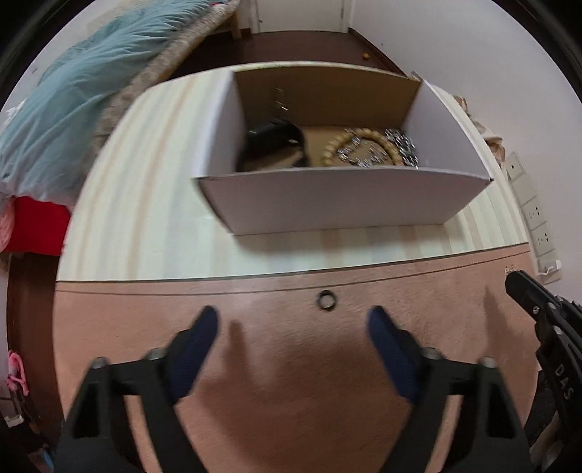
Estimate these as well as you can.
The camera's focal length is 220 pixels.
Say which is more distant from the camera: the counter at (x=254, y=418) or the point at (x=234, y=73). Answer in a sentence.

Of the counter at (x=254, y=418) and the point at (x=234, y=73), the more remote from the camera is the point at (x=234, y=73).

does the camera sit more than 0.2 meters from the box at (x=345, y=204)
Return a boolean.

False

